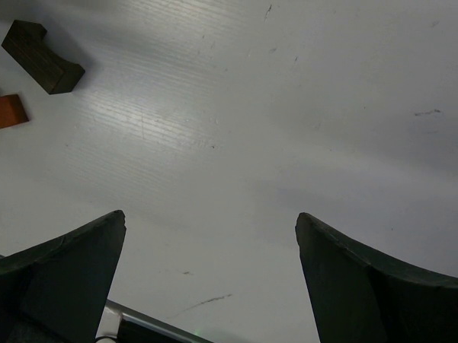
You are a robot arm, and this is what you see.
Prompt: Suppose the small reddish block at pixel <6, 108> is slid to the right in the camera's view while the gripper stays still. Relative to the gripper, is the small reddish block at pixel <6, 108> moving toward it or away from it?
Response: toward it

Prompt: From the camera's view, which way, right or left, would the dark brown block at pixel <57, 75> need to slide to meet the gripper?
Response: right

Prompt: If you push the small reddish block at pixel <6, 108> sideways from its left side, as seen from the camera, does it move toward the gripper or away from the gripper?
Response: toward the gripper

